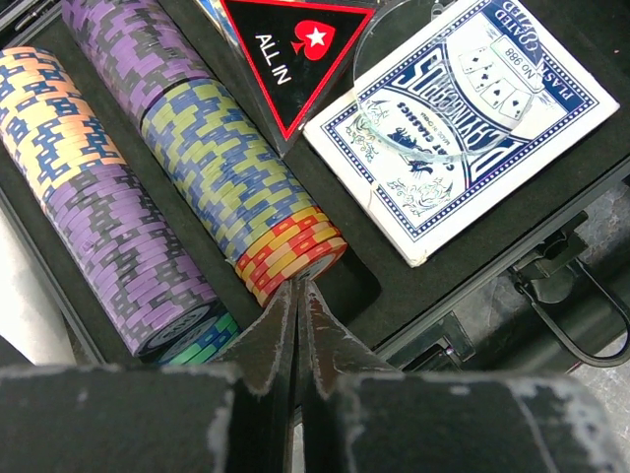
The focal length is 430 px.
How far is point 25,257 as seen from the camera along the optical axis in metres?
0.198

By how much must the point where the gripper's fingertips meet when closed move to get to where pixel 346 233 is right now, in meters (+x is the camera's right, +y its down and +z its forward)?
(0.018, -0.020, 0.010)

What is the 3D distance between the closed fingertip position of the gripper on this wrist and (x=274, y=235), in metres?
0.022

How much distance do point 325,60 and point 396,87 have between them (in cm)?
2.9

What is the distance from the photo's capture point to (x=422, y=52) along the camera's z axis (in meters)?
0.153

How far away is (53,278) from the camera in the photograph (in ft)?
0.565

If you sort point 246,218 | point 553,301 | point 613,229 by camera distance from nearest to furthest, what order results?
point 246,218 < point 553,301 < point 613,229

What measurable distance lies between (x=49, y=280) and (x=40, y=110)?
0.068 meters

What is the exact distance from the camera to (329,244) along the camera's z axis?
0.149m

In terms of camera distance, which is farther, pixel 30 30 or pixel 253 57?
pixel 30 30

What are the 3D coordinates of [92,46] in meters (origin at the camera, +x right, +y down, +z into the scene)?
(-0.090, -0.076, 0.168)

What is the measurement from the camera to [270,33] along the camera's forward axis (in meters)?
0.157

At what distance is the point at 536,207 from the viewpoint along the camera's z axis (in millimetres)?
151

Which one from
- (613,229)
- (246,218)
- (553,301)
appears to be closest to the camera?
(246,218)

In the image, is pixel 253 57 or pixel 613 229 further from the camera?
pixel 613 229

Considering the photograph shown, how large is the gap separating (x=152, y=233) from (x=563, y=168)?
0.496ft

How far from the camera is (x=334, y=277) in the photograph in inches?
6.42

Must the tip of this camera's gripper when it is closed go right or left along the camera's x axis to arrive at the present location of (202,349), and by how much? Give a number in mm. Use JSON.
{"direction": "left", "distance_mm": 34}

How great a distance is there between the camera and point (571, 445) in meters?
0.030

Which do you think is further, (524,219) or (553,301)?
(553,301)

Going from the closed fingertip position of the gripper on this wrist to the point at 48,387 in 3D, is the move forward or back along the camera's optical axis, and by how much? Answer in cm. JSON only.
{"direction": "back", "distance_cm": 11.7}

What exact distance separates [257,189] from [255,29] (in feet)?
0.199

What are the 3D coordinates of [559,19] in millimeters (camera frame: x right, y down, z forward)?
(90, -80, 158)

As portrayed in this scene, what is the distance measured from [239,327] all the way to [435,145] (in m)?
0.097

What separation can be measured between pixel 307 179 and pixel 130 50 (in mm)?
84

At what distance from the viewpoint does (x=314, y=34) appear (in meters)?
0.158

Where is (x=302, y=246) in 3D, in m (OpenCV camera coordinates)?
(-0.004, 0.004, 0.146)
